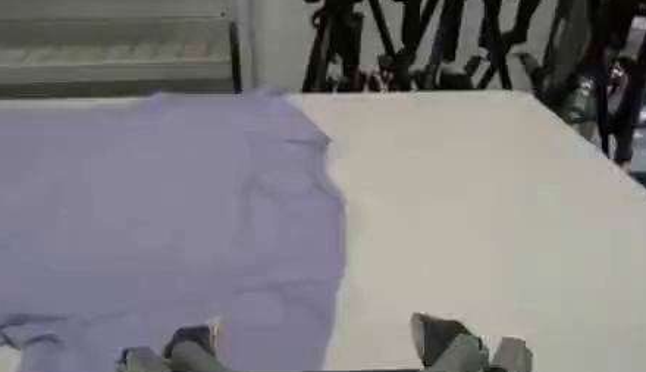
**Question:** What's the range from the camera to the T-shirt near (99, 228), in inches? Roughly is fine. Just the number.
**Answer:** 16

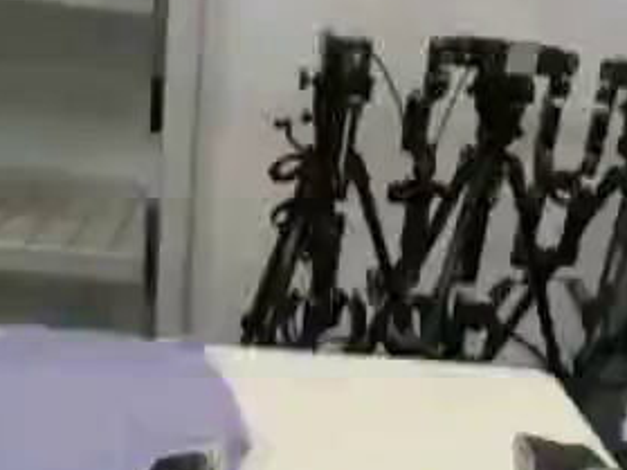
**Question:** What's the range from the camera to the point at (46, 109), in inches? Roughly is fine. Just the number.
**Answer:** 54

